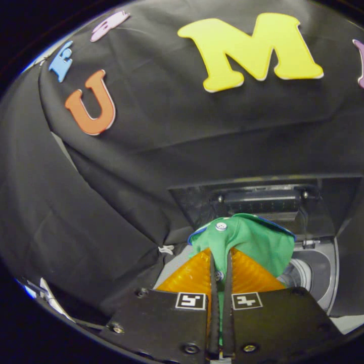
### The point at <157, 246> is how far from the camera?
The depth is 113.4 centimeters.

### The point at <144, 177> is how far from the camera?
The depth is 77.9 centimeters.

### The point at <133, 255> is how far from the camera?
The depth is 96.1 centimeters.

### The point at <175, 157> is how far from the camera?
The depth is 64.6 centimeters.

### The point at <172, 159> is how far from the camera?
The depth is 66.1 centimeters.

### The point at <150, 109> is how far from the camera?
The depth is 51.2 centimeters.

